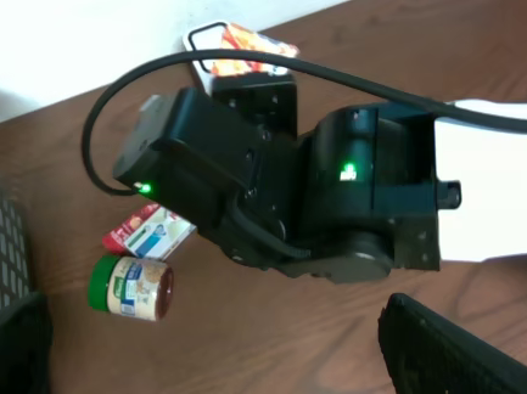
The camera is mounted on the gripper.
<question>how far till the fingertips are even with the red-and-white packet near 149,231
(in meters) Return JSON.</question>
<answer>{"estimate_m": 0.372}</answer>
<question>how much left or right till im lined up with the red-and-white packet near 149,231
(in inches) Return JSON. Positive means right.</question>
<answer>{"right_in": -3.4}</answer>
